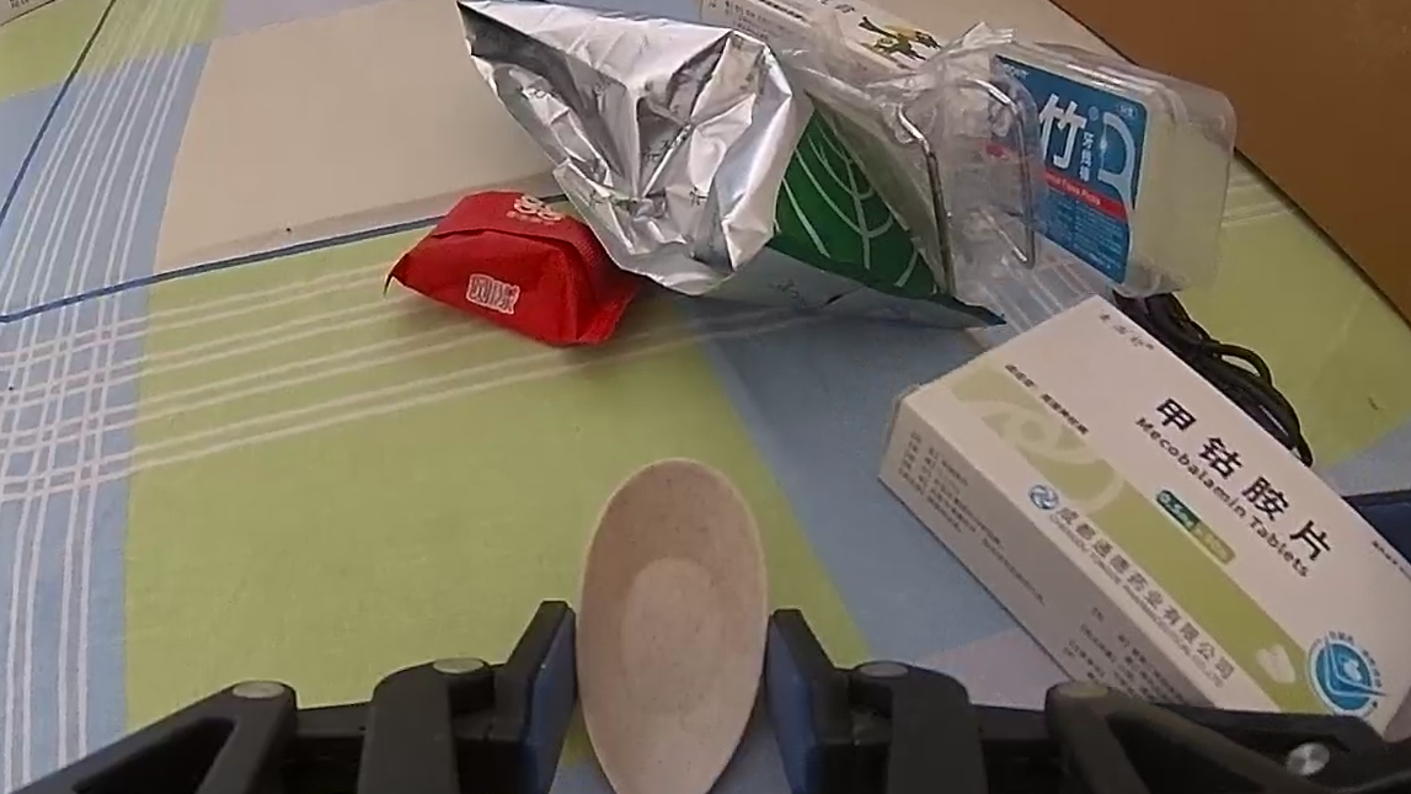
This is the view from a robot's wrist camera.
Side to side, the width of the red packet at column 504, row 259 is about 1.3 inches.
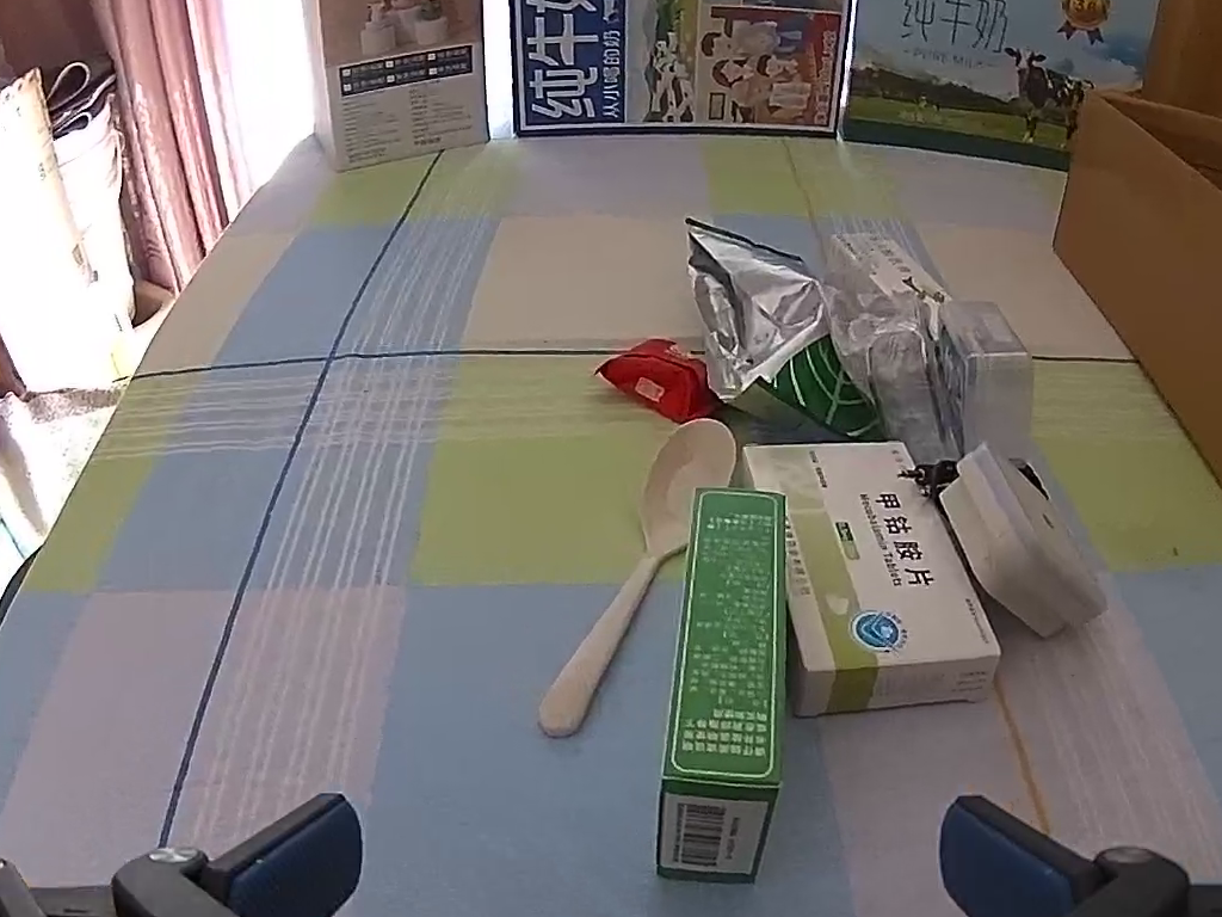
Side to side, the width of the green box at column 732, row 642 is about 1.2 inches.
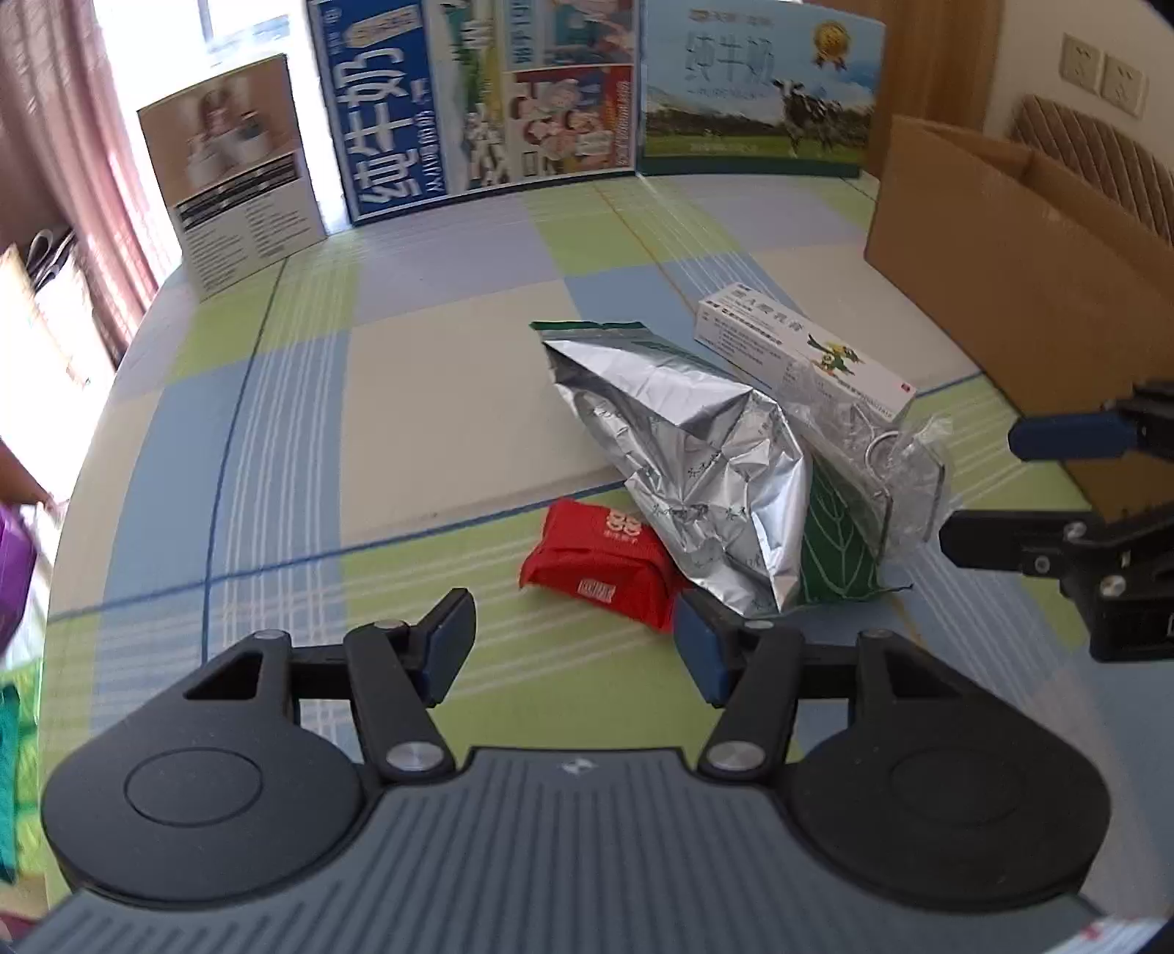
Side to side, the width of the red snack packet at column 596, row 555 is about 1.4 inches.
